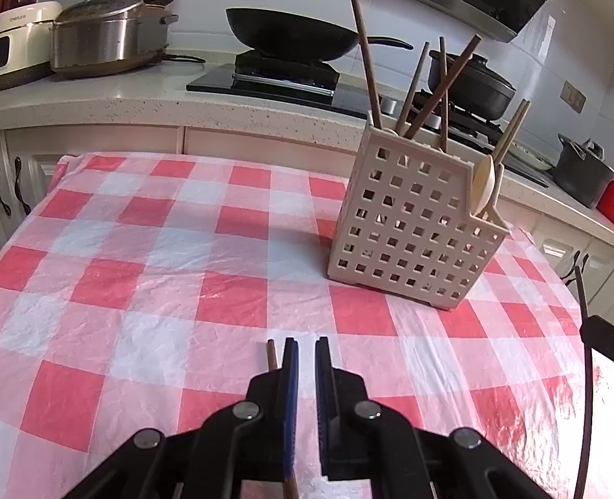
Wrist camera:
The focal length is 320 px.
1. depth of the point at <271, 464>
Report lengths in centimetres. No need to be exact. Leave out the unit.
6
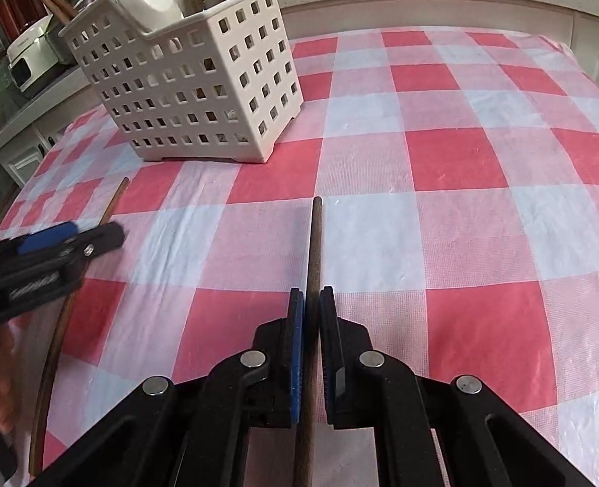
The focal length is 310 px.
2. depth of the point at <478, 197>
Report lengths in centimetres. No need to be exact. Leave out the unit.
14
